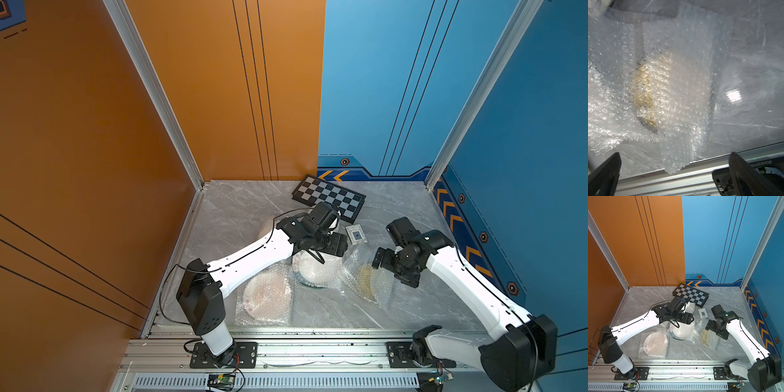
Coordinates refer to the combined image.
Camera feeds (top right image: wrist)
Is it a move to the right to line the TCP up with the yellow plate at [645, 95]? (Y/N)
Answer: N
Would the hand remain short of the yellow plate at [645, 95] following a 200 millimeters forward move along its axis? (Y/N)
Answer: N
